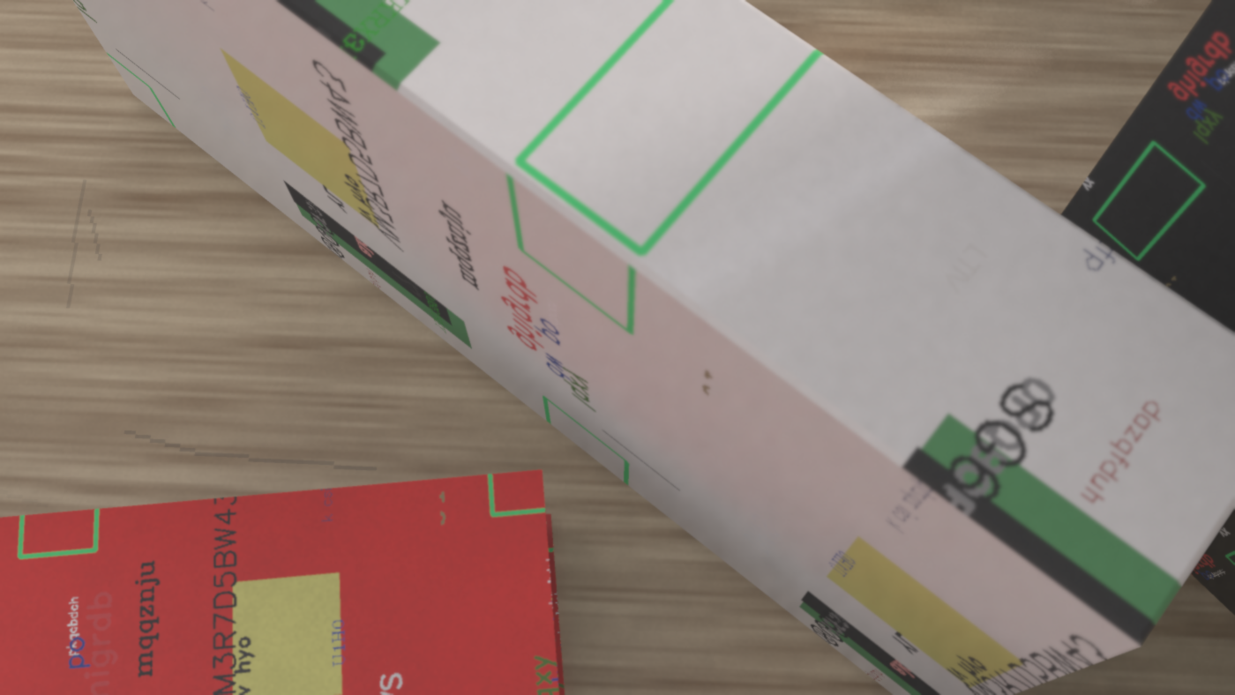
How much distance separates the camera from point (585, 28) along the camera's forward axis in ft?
0.538

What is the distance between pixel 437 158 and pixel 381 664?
0.262 feet

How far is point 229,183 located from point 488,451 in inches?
2.95

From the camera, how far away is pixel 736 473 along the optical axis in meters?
0.193

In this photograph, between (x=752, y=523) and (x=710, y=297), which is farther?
(x=752, y=523)

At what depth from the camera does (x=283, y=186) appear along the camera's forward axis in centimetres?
24.6

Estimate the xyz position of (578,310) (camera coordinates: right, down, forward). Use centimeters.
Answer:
(-0.5, -0.5, 18.2)

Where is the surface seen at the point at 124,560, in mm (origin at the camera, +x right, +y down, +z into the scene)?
(-75, 33, 212)

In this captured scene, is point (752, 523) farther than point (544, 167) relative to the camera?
Yes

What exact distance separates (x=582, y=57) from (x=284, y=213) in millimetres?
119

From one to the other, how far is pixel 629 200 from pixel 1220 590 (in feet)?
0.470

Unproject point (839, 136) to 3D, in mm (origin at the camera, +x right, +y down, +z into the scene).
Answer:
(26, -24, 159)

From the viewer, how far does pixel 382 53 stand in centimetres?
16.3

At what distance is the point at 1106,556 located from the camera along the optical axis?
0.143 metres

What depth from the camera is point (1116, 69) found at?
0.910 ft

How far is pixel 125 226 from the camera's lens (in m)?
0.266

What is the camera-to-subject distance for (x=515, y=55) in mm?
163

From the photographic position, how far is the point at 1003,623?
16.5 centimetres

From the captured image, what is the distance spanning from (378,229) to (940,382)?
0.350 ft
